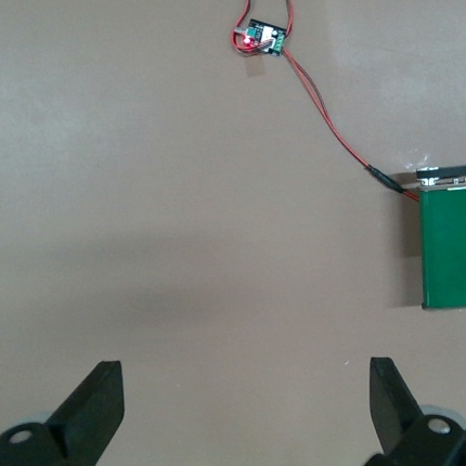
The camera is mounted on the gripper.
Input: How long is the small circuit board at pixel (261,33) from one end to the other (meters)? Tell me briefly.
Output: Best guess, 0.051 m.
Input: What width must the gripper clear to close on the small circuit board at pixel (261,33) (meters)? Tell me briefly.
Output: I'd estimate 0.035 m.
